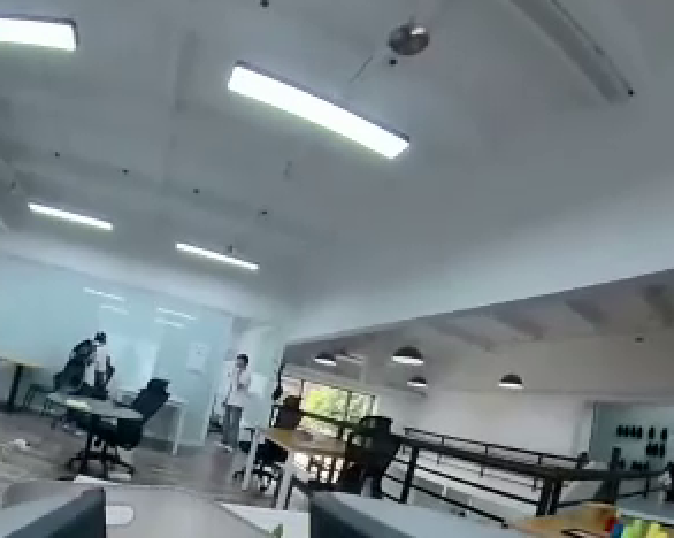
the spot at pixel [334, 44] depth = 3.1 metres
closer: the spot at pixel [297, 90] or the spot at pixel [231, 17] = The spot at pixel [297, 90]
the spot at pixel [353, 21] distance to camera = 2.9 metres
